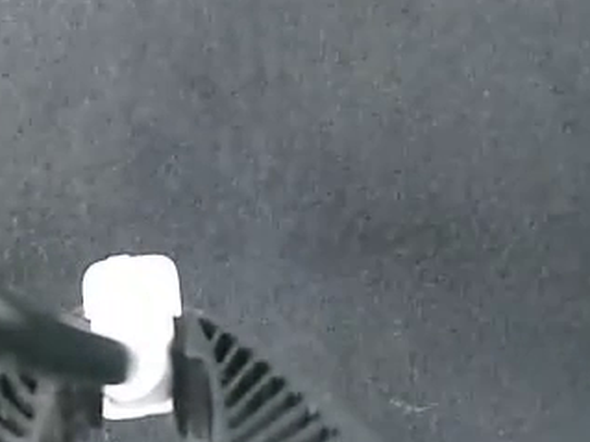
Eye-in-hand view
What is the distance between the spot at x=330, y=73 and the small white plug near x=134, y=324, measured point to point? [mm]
90
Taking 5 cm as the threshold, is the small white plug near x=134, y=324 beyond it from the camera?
yes
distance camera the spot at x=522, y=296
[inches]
7.2
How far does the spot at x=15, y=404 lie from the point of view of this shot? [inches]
3.9
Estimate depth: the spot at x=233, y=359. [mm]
114
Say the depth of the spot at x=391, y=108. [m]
0.186
